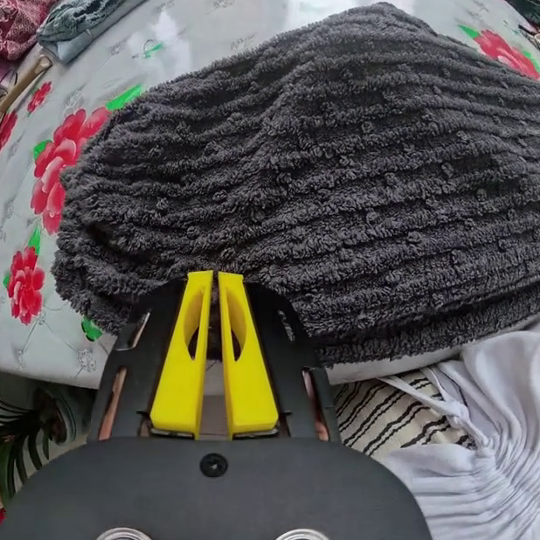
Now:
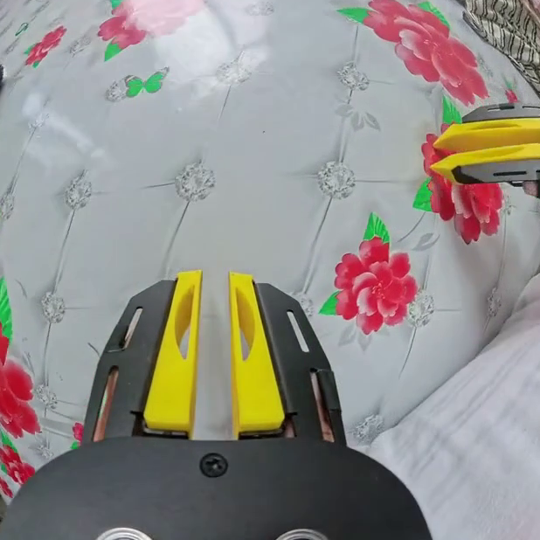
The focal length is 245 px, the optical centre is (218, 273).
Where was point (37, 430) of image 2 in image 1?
hidden
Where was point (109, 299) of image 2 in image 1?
hidden
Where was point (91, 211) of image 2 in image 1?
hidden
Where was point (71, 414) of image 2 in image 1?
hidden
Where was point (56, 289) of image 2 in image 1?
hidden
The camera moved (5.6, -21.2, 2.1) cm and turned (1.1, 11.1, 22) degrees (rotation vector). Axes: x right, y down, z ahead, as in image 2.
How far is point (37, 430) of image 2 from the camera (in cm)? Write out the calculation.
In image 1: hidden, so can't triangulate
Depth by eye ≈ 24.8 cm
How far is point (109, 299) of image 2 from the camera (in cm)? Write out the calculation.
In image 1: hidden, so can't triangulate
Depth by eye ≈ 22.3 cm
